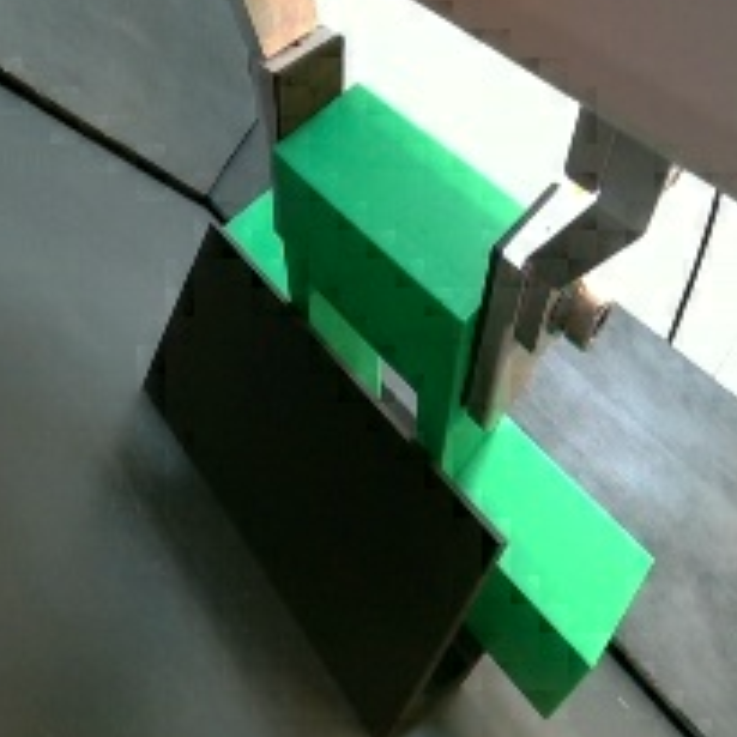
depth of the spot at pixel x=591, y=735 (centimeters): 21.9
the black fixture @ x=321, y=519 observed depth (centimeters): 15.0
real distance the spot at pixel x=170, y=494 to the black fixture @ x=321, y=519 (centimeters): 4.3
